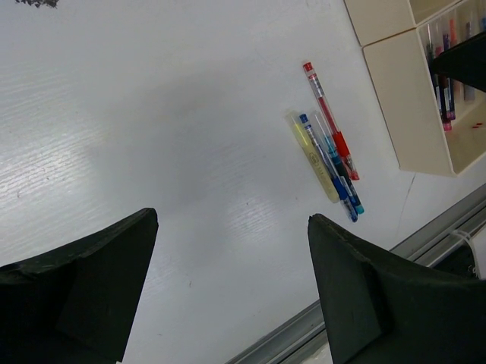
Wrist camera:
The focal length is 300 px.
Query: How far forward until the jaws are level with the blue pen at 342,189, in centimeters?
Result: 13.7cm
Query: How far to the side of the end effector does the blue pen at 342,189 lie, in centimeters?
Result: Right: 12.1cm
